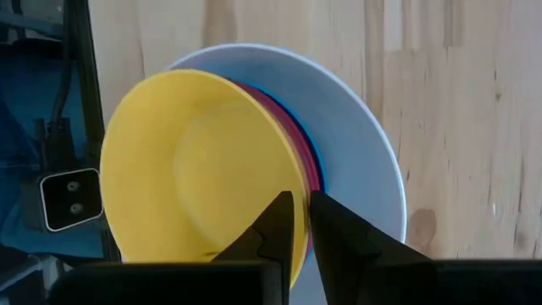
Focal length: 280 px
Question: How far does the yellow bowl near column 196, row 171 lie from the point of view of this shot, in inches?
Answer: About 6.2 in from the camera.

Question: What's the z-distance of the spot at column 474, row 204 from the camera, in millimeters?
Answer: Maybe 157 mm.

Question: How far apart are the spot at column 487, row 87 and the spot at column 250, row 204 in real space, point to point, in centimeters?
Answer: ~14.3 cm

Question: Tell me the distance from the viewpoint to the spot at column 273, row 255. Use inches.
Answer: Looks like 2.3 in.

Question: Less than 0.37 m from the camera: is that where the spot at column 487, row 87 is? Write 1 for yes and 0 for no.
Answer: 1

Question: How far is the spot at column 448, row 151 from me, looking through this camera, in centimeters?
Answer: That's 15.9 cm.

